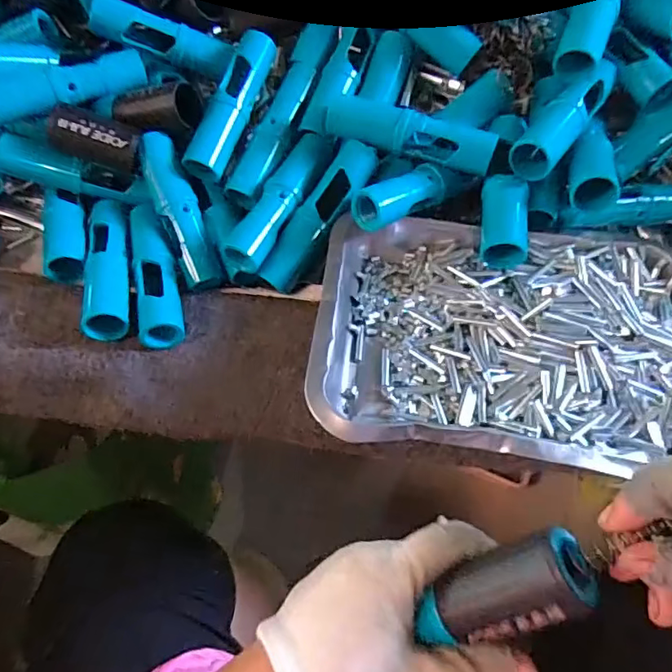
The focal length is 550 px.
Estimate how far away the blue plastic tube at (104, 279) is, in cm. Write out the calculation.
Opposite edges: (105, 199), (104, 341)
Actual size ~ 10.3 cm
Size in pixels = sqrt((105 - 104)**2 + (341 - 199)**2) = 142 px
Depth = focal length * actual size / size in pixels = 550 * 10.3 / 142 = 39.9 cm
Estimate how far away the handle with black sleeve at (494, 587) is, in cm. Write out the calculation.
Opposite edges: (413, 621), (595, 571)
Actual size ~ 8.1 cm
Size in pixels = sqrt((595 - 413)**2 + (621 - 571)**2) = 189 px
Depth = focal length * actual size / size in pixels = 550 * 8.1 / 189 = 23.6 cm
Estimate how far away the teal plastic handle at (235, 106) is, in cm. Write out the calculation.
Opposite edges: (265, 34), (197, 177)
Actual size ~ 12.1 cm
Size in pixels = sqrt((265 - 197)**2 + (177 - 34)**2) = 158 px
Depth = focal length * actual size / size in pixels = 550 * 12.1 / 158 = 42.1 cm
